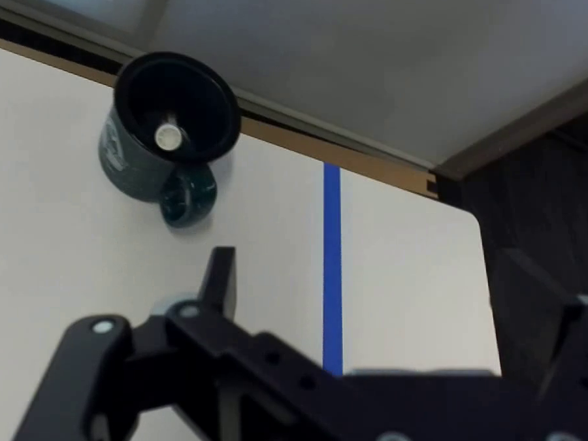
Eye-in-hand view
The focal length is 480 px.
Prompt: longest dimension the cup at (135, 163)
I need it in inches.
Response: About 5.1 in.

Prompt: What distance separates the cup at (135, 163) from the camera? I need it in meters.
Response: About 0.376 m.

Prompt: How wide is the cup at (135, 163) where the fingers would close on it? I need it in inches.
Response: About 3.6 in.

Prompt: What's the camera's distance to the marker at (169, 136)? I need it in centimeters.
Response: About 34.9 cm.

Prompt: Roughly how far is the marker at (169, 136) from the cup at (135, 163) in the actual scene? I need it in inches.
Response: About 1.8 in.

